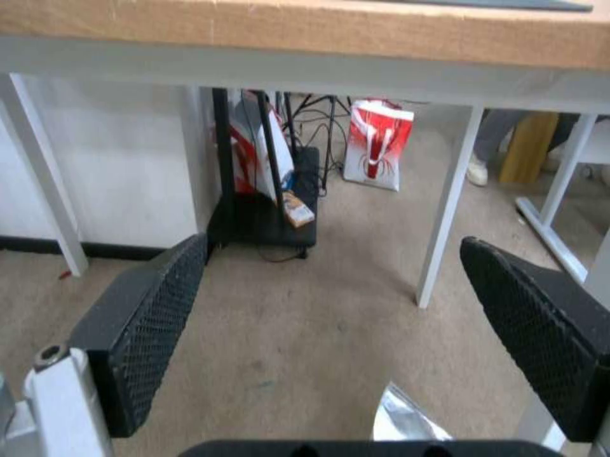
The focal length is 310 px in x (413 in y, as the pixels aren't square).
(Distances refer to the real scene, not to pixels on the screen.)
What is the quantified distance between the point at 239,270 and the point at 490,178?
1.480 m

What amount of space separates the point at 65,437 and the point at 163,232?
1.154m

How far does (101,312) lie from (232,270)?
1.102m

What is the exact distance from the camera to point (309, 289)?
3.629 ft

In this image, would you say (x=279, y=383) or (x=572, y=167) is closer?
(x=279, y=383)

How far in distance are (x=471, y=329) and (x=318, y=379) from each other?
53.1 centimetres

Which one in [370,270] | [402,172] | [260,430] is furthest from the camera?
[402,172]

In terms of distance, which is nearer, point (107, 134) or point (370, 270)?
point (107, 134)

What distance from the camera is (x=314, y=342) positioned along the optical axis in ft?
3.133

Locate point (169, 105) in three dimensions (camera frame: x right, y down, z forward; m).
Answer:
(-0.403, -0.274, 0.909)

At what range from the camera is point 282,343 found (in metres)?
0.945

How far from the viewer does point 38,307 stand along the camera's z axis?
0.997 metres

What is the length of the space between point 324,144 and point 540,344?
1885 mm

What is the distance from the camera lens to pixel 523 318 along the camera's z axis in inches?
3.50

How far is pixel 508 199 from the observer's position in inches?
63.36

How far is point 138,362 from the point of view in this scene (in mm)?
75

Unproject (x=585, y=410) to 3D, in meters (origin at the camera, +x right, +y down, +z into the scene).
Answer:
(0.066, 0.032, 0.072)

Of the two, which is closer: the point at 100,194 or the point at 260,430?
the point at 260,430

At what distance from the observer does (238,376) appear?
0.862 metres

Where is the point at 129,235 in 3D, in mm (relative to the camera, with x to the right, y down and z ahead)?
(-642, 17, 1120)

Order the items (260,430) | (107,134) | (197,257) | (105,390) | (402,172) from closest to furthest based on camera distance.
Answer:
(105,390) → (197,257) → (260,430) → (107,134) → (402,172)

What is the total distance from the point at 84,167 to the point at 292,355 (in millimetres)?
815

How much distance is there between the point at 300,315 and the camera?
102.3 centimetres
